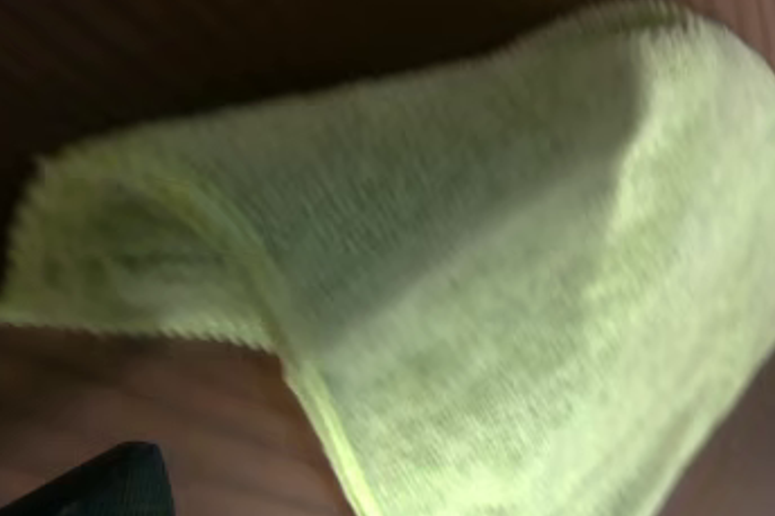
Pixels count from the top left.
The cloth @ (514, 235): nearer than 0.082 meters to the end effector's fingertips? Yes
